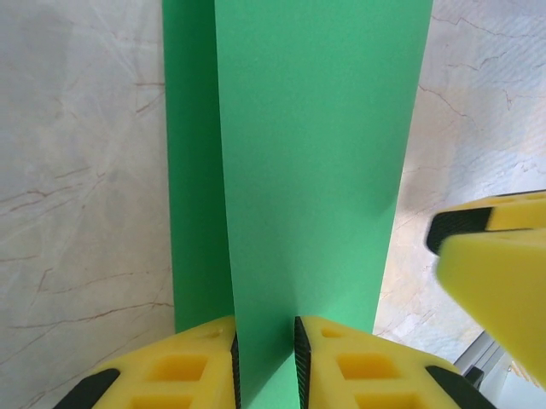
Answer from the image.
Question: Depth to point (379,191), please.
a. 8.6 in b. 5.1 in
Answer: b

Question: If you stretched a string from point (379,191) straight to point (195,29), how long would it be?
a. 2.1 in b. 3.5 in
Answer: b

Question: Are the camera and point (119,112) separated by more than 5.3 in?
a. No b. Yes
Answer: a

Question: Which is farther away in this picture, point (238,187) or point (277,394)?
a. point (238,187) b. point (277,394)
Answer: b

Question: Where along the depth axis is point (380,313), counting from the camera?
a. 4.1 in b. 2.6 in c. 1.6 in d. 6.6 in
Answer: d

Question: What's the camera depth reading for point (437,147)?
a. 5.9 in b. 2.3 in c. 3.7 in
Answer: a

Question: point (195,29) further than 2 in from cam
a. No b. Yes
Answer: b

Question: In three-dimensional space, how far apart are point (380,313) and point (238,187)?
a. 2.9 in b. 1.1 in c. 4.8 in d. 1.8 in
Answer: c

